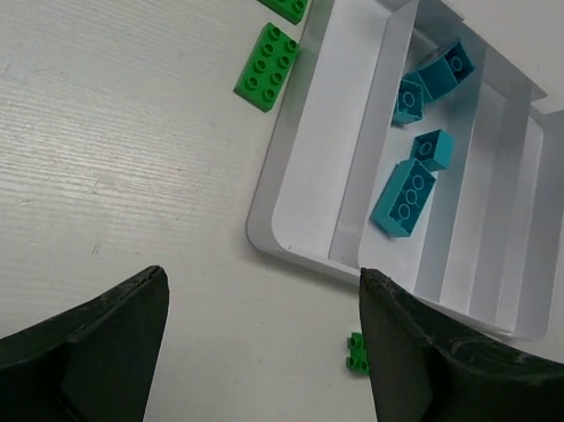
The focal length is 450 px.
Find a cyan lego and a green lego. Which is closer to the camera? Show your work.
Cyan lego: at (407, 192), depth ≈ 38.7 cm
Green lego: at (275, 53), depth ≈ 35.1 cm
Comparison: 35.1 < 38.7
Closer to the camera: green lego
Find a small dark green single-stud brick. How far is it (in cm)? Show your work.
Pixel: (356, 363)
Opposite edges: (357, 333), (357, 373)
Span in the image = 373 - 333 = 40 px
Actual span ≈ 3.2 cm
Depth = focal length * actual span / span in the image = 450 * 3.2 / 40 = 36.0 cm
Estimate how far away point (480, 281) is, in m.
0.45
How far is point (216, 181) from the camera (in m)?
0.33
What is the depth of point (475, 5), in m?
0.49
